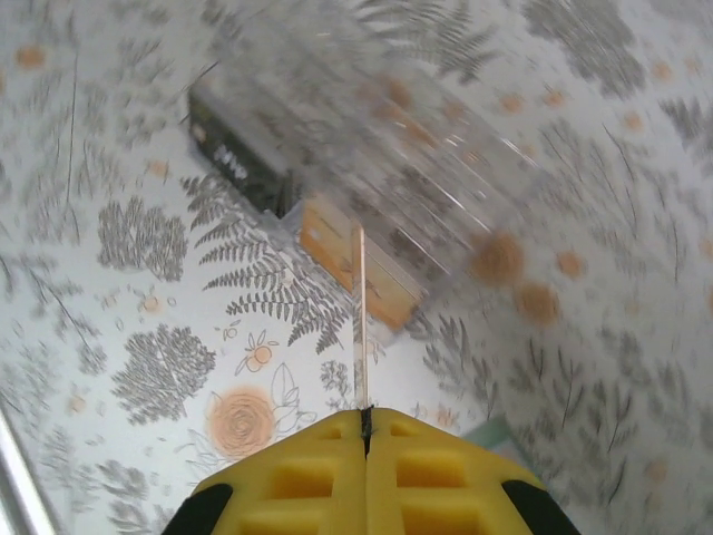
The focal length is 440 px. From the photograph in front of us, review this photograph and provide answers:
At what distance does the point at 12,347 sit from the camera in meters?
0.269

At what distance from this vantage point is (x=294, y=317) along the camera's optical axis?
0.281 m

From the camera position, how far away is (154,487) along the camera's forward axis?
0.249 m

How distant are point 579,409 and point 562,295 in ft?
0.239

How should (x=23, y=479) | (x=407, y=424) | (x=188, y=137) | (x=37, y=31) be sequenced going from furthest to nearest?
(x=37, y=31), (x=188, y=137), (x=23, y=479), (x=407, y=424)

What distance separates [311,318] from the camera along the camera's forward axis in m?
0.281

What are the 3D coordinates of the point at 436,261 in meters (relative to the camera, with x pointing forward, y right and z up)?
(0.295, 0.052, 0.004)

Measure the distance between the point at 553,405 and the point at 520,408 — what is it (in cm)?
2.1

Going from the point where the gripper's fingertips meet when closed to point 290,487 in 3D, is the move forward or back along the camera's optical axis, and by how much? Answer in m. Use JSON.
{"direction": "back", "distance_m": 0.021}

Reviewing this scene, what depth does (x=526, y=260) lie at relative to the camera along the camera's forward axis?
0.298 m

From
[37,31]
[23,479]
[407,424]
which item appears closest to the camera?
[407,424]

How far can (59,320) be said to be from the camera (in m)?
0.275

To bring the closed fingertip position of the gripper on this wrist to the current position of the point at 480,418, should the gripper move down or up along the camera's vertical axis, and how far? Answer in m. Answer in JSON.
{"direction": "down", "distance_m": 0.058}

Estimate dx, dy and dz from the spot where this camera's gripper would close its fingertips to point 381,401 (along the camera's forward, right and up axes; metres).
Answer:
(0.175, 0.012, -0.047)

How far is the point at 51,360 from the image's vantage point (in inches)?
10.54

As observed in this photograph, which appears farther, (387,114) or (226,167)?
(387,114)

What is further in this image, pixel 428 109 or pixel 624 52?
pixel 624 52

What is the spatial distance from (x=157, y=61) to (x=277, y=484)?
35.9 cm

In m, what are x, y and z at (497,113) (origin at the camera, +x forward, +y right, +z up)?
(0.331, 0.105, 0.118)

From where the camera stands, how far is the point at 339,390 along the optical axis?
26.9 centimetres

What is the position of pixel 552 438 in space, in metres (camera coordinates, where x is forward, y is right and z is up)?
(0.265, 0.118, -0.105)

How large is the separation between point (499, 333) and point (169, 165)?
0.256 m

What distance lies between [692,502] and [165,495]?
311mm

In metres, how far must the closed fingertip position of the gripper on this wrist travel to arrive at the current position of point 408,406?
0.184

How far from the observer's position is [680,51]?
1.161 feet

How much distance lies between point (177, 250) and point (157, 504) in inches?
6.07

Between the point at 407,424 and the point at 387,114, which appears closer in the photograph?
the point at 407,424
